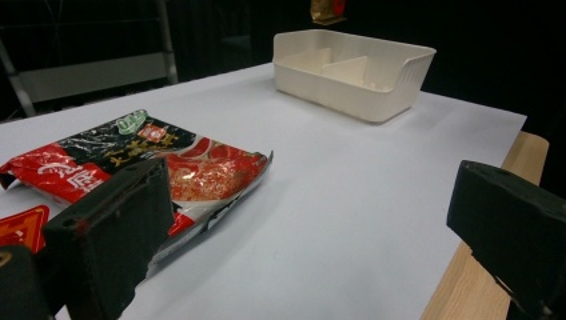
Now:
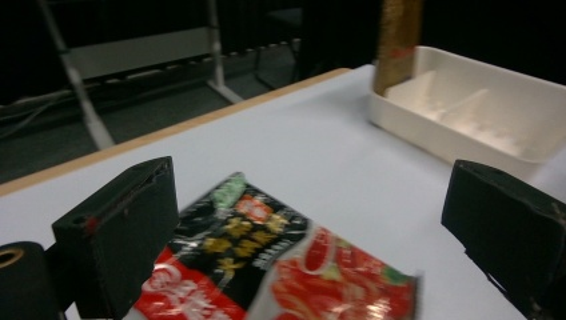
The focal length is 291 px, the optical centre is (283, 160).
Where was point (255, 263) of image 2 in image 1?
[141, 156]
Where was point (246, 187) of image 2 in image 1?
[146, 118]
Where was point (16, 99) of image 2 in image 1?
out of view
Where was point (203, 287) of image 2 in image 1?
[89, 169]
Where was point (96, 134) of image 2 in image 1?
hidden
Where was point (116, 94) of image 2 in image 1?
hidden
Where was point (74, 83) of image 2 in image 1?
[24, 105]
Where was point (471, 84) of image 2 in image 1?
[356, 54]
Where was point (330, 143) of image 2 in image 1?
[238, 103]
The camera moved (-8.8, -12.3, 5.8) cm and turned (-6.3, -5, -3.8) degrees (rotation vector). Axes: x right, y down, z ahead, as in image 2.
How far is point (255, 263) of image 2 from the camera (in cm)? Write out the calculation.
Same point in image 1: (141, 156)
Lens distortion: small
With the camera's turn undone = (141, 156) rotated by (6.3, 5, 3.8) degrees = (172, 116)
Shift in y = 116 − 263 = -147 px
Pixels from centre = 116 − 160 = -44 px
Depth = (focal length × move down − pixels from centre × move ahead) / shift = (291 × (-12.3) − (-44) × 5.8) / (-147) = (-3579.3 − (-255.2)) / (-147) = -3324.1 / (-147) = 22.6 cm
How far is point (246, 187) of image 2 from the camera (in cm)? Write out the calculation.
Same point in image 1: (146, 118)
Lens distortion: small
With the camera's turn undone = (146, 118) rotated by (6.3, 5, 3.8) degrees = (177, 79)
Shift in y = 79 − 187 = -108 px
Pixels from centre = 79 − 160 = -81 px
Depth = (focal length × move down − pixels from centre × move ahead) / shift = (291 × (-12.3) − (-81) × 5.8) / (-108) = (-3579.3 − (-469.8)) / (-108) = -3109.5 / (-108) = 28.8 cm
